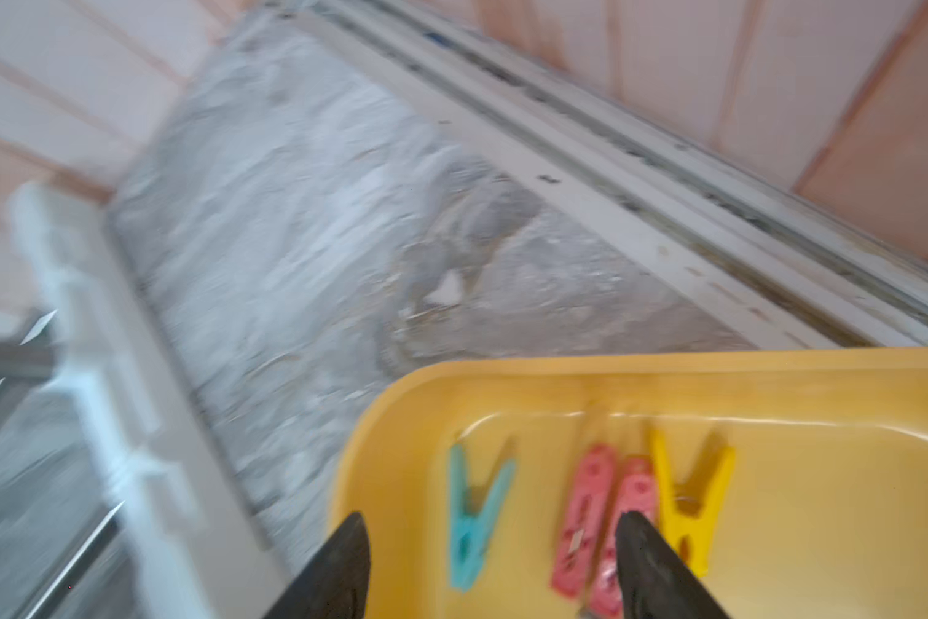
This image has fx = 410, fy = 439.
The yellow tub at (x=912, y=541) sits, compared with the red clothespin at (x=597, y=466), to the right in the photo.
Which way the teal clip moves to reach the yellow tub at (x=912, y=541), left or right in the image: right.
